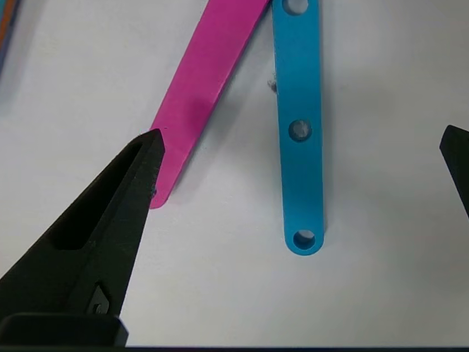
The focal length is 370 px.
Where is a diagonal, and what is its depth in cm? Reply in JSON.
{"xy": [300, 118], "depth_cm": 14.9}
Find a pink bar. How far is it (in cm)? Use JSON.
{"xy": [216, 61], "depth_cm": 14.3}
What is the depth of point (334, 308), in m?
0.184
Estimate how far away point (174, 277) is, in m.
0.186
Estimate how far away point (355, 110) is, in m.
0.155
